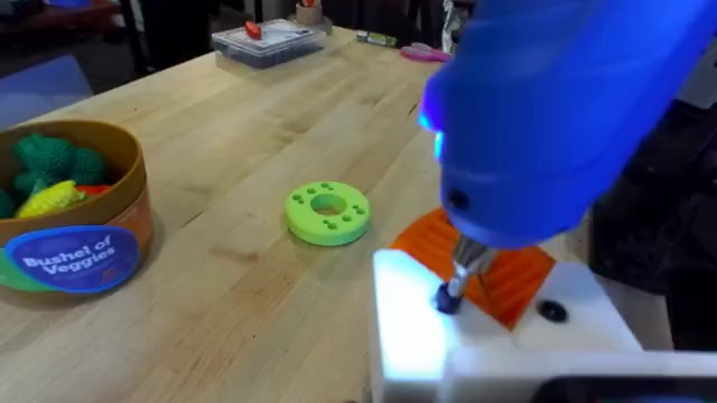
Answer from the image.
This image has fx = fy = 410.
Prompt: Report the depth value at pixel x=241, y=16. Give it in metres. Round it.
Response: 2.40 m.

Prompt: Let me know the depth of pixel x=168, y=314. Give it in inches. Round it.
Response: 13 in.

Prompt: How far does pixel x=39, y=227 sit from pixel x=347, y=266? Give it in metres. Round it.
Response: 0.24 m.

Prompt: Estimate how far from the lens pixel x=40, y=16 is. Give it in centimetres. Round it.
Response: 122 cm.

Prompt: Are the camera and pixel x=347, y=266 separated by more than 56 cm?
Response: Nope.

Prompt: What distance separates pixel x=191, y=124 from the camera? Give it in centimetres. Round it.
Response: 57 cm.

